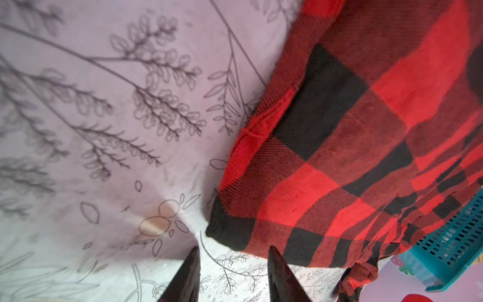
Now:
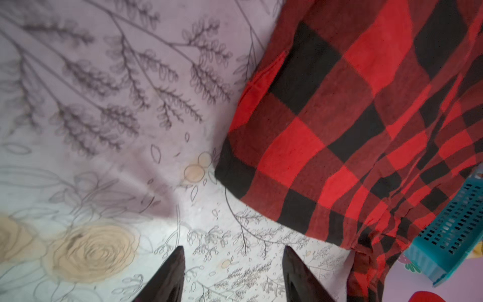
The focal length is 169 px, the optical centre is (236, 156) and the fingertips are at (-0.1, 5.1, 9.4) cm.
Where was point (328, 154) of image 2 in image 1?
[342, 192]
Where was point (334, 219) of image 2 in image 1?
[343, 246]
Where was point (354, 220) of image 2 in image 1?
[361, 240]
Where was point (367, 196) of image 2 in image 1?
[379, 216]
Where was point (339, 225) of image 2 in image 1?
[346, 250]
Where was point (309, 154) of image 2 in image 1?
[319, 194]
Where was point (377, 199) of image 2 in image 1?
[388, 217]
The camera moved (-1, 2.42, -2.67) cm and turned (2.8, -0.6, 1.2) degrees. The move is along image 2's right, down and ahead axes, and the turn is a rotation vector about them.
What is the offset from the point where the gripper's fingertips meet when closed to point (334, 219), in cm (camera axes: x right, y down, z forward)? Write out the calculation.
Same point in image 1: (343, 246)
Lens distortion: small
Without the rotation = (343, 246) rotated by (-2.8, 0.6, -1.2) degrees = (351, 255)
Shift in y = 255 - 219 = 36 px
Pixels from centre = 255 - 156 = 99 px
Depth = (focal length · move down - pixels from centre · move ahead) / shift = (169 · 2.42 - 99 · (-2.67)) / 36 = (408.98 - (-264.33)) / 36 = 673.31 / 36 = 18.7 cm
Right of the camera ≈ 11.0 cm
Down from the camera ≈ 6.6 cm
From the fingertips = (right, down, depth) - fingertips = (11.0, 6.6, 18.7) - (-0.1, 5.1, 9.4) = (11.1, 1.5, 9.3) cm
Between the fingers? no
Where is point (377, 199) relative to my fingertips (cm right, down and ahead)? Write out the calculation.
Same point in image 1: (388, 217)
Lens distortion: small
Without the rotation = (388, 217) rotated by (-2.8, 0.6, -1.2) degrees = (396, 224)
Shift in y = 224 - 199 = 25 px
Pixels from centre = 224 - 156 = 68 px
Depth = (focal length · move down - pixels from centre · move ahead) / shift = (169 · 2.42 - 68 · (-2.67)) / 25 = (408.98 - (-181.56)) / 25 = 590.54 / 25 = 23.6 cm
Right of the camera ≈ 19.8 cm
Down from the camera ≈ 5.7 cm
From the fingertips = (right, down, depth) - fingertips = (19.8, 5.7, 23.6) - (-0.1, 5.1, 9.4) = (19.9, 0.6, 14.2) cm
Between the fingers? no
